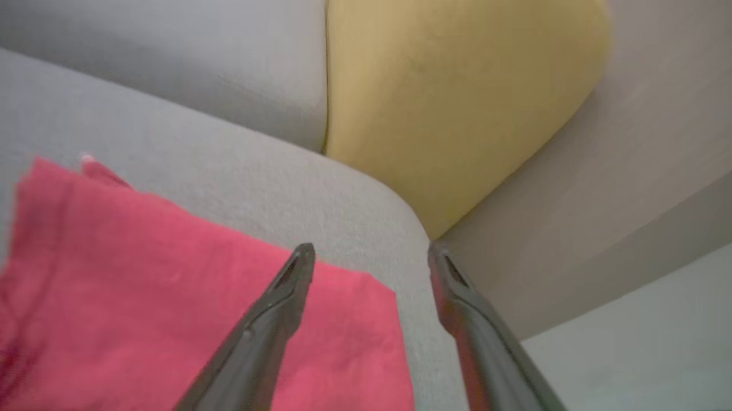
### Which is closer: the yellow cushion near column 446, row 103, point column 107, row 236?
point column 107, row 236

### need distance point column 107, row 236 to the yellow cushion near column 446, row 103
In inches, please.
about 15.4 inches

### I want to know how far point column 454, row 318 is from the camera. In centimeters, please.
about 7.8 centimeters

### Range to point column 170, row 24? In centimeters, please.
about 36.5 centimeters

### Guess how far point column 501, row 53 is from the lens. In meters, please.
about 0.342 meters

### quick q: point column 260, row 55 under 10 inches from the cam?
no

